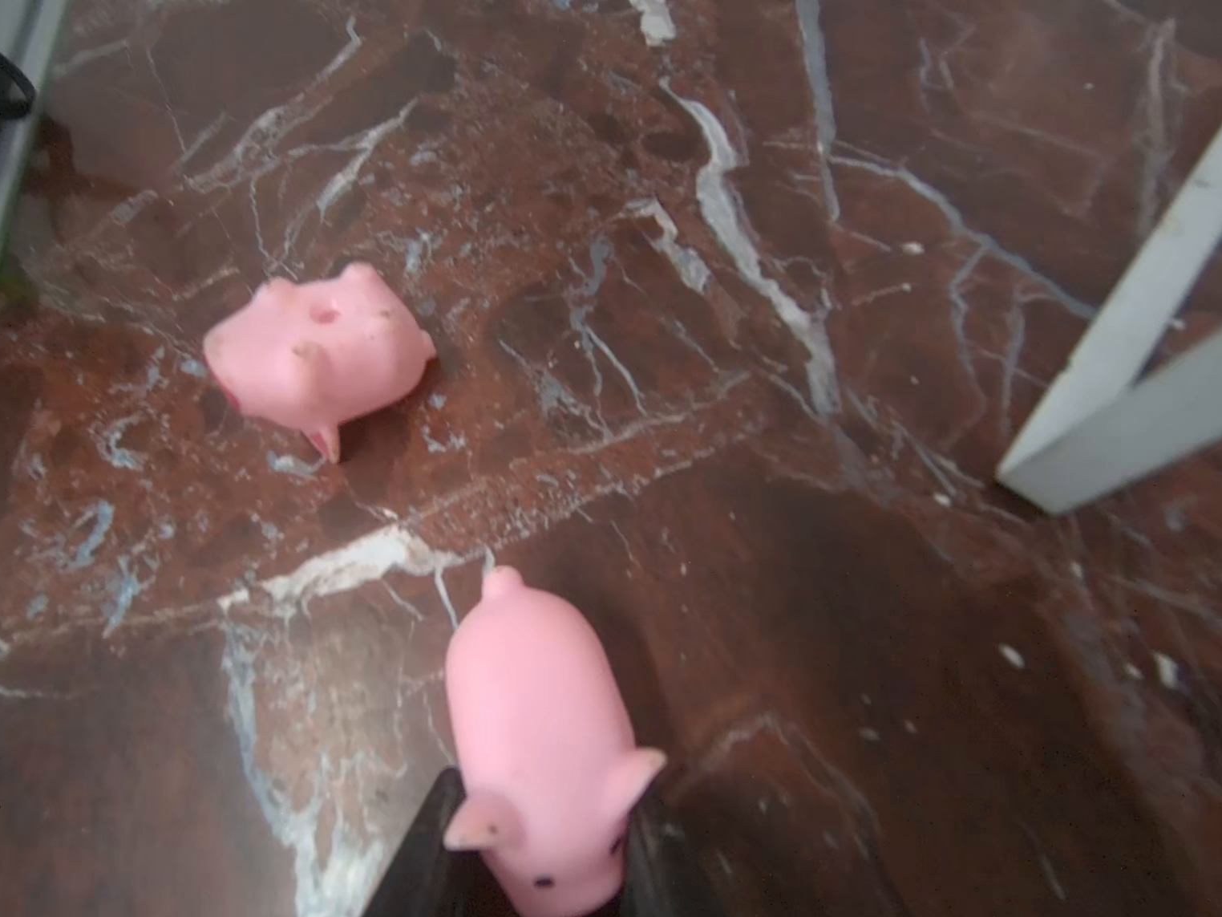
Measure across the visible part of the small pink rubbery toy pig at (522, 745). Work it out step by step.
True size ≈ 2.9 cm
Edges: (455, 745), (637, 747)
Apparent size = sqrt((637 - 455)^2 + (747 - 745)^2) = 182 px
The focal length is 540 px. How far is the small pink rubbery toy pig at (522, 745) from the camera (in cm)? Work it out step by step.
Depth = focal length * true size / apparent size = 540 * 2.9 / 182 = 8.6 cm
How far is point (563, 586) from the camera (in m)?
0.117
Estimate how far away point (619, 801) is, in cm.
7.8
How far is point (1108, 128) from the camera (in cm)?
15.3
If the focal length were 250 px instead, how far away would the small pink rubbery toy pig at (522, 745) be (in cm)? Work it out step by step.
Depth = focal length * true size / apparent size = 250 * 2.9 / 182 = 4.0 cm
